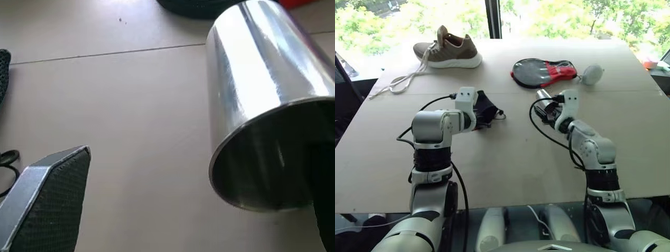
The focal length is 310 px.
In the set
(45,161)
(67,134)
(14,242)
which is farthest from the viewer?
(67,134)

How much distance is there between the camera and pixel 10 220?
0.058 m

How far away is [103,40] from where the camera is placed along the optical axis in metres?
0.253

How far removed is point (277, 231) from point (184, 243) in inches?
1.47

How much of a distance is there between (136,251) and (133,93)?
10.6 centimetres

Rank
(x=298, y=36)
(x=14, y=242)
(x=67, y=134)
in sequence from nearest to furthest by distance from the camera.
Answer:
1. (x=14, y=242)
2. (x=298, y=36)
3. (x=67, y=134)

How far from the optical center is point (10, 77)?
26.7 centimetres

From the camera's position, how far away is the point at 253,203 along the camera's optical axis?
0.102 meters

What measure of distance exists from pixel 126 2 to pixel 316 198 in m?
0.247

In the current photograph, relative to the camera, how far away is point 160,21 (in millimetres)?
242

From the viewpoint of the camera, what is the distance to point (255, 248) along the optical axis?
0.365 feet

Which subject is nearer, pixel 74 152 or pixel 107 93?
pixel 74 152

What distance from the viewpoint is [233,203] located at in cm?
10.1

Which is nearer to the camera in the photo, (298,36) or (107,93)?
(298,36)

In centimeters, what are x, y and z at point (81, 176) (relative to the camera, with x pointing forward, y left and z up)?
(8.9, 2.5, -1.5)

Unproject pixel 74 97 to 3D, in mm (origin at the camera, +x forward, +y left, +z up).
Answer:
(218, 66, 21)

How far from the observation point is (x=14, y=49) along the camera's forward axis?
296 mm

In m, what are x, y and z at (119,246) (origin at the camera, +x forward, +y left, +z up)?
(0.130, 0.021, -0.052)

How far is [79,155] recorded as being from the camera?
0.294 feet

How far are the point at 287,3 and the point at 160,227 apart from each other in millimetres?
158

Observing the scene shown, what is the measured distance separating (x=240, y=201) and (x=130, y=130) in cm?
9.3

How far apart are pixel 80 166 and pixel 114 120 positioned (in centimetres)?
10.2

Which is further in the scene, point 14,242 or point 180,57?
point 180,57
